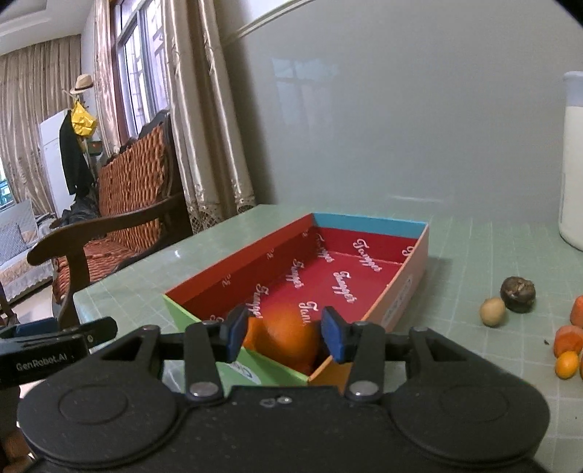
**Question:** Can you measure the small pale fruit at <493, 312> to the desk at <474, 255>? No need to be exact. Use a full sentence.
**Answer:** A straight line from the small pale fruit at <493, 312> to the desk at <474, 255> would be 15cm long.

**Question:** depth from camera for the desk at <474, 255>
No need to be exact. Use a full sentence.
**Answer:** The distance from the camera to the desk at <474, 255> is 30cm.

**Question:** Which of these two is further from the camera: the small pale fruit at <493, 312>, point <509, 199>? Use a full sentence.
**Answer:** Of the small pale fruit at <493, 312> and point <509, 199>, the one with the larger depth is point <509, 199>.

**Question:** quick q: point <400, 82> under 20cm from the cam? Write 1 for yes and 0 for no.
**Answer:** 0

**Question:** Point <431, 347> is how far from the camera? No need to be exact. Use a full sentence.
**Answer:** From the viewpoint of this photo, point <431, 347> is 8cm away.

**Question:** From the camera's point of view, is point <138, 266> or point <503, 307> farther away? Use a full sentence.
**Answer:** Of point <503, 307> and point <138, 266>, the more distant from the viewpoint is point <138, 266>.

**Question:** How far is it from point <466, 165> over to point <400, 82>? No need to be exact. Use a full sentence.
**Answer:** Going straight from point <466, 165> to point <400, 82> covers 21cm.

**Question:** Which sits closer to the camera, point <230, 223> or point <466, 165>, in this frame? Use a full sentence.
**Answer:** Between point <230, 223> and point <466, 165>, the lens is nearest to point <466, 165>.

